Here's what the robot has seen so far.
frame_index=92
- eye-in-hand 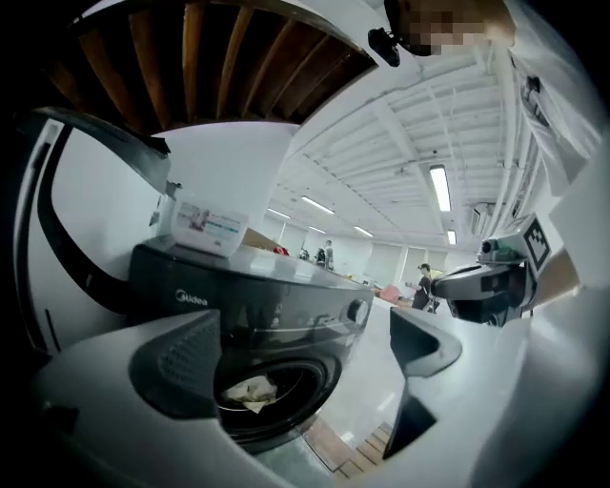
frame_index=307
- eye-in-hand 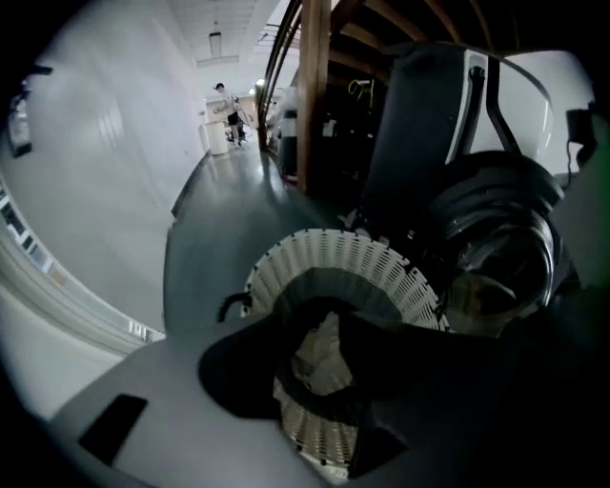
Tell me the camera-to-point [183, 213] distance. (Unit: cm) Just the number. 105.7
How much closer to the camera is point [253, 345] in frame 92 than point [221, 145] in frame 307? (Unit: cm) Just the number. 235.6
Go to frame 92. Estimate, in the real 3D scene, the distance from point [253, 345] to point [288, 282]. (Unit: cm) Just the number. 12.5
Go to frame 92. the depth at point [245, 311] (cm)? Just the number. 19.4
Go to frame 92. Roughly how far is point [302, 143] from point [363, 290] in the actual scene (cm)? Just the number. 208.0
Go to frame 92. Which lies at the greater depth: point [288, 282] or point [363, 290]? point [363, 290]
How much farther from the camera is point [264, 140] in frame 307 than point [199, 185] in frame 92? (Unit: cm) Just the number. 113.2
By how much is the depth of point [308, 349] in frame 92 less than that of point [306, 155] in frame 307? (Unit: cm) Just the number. 72.0
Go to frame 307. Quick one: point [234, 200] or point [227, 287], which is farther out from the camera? point [234, 200]
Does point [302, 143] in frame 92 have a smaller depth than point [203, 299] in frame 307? Nope.
